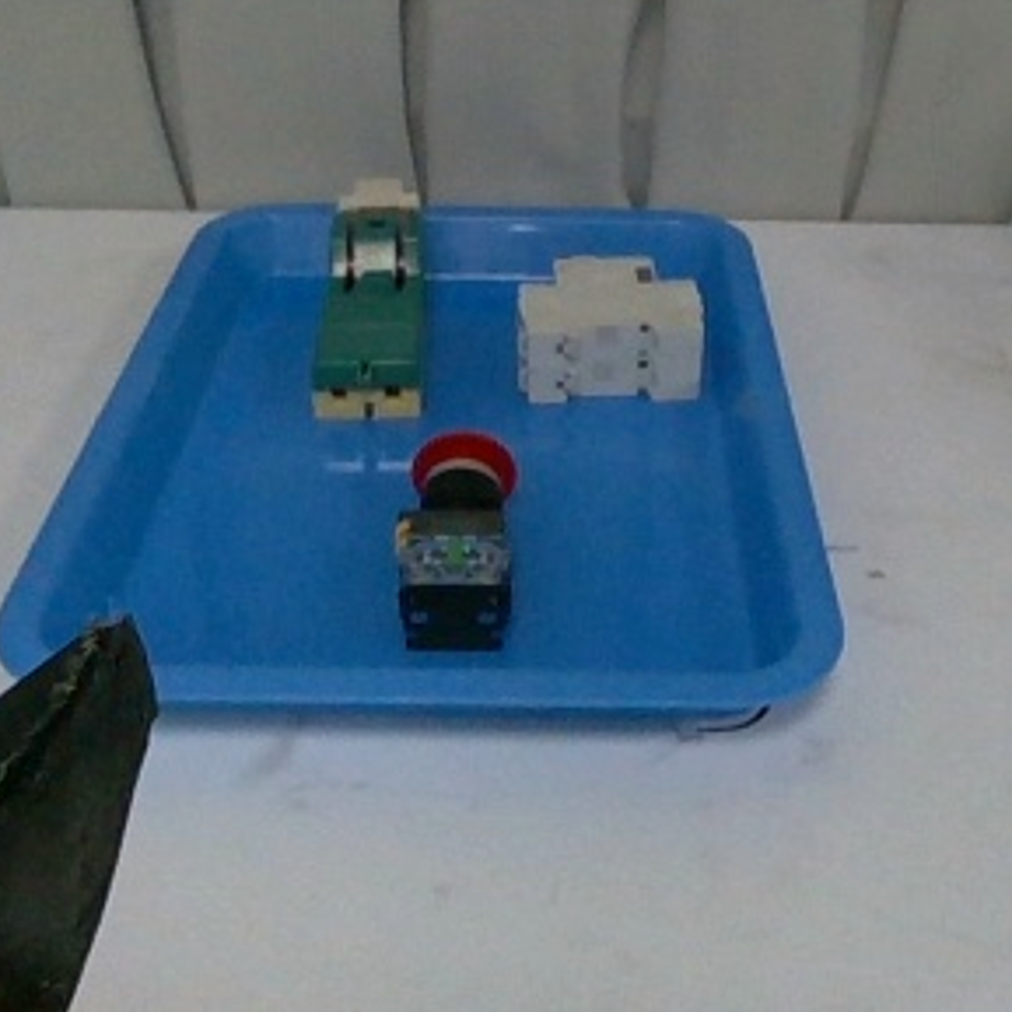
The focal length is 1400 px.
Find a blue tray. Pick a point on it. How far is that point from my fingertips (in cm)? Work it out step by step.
Where the fingertips would meet: at (688, 640), depth ≈ 10.2 cm
Blue tray: at (222, 516), depth ≈ 53.3 cm
Ahead = object depth - fingertip depth = 53.3 - 10.2 = 43.1 cm
Right of the fingertips ≈ -14.0 cm
Down from the fingertips ≈ 4.4 cm
Distance = sqrt(ahead^2 + right^2 + down^2) = sqrt(43.1^2 + (-14.0)^2 + 4.4^2) = 45.5 cm
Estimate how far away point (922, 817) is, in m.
0.421
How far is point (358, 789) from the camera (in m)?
0.425
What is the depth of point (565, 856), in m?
0.406
